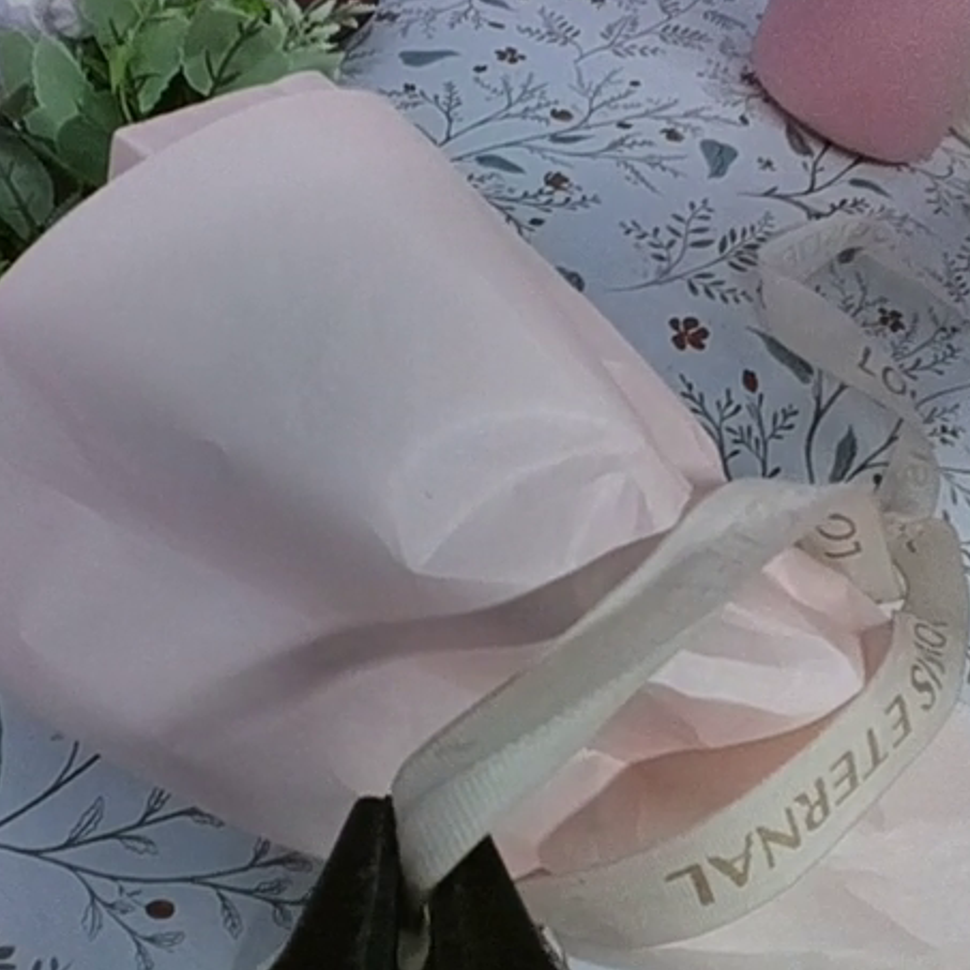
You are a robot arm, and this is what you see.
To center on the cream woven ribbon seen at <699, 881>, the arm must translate right.
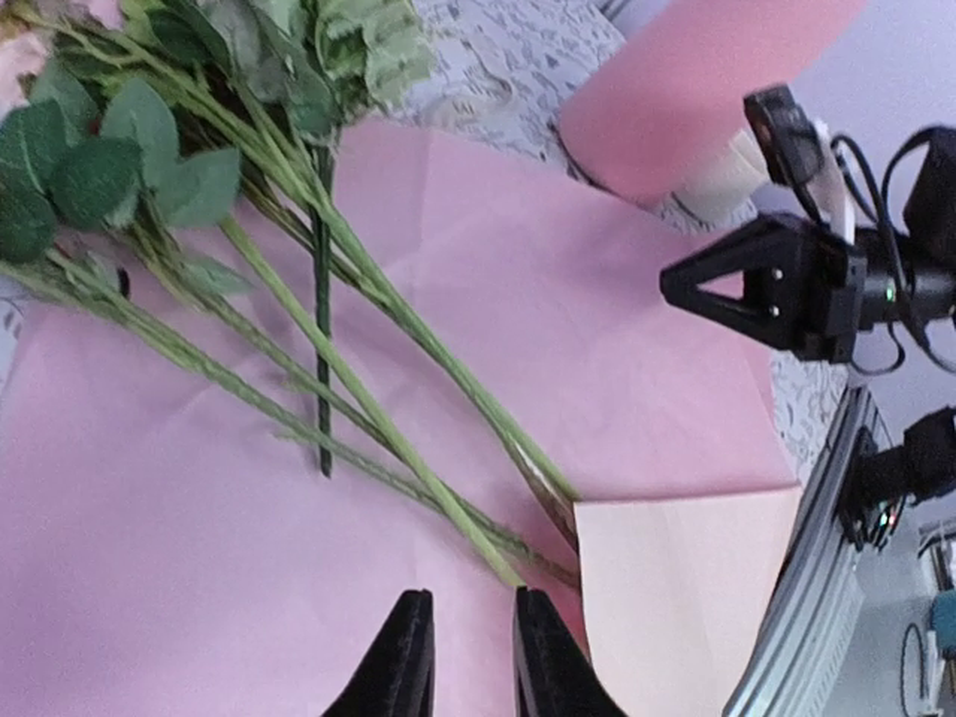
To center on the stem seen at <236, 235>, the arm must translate left.
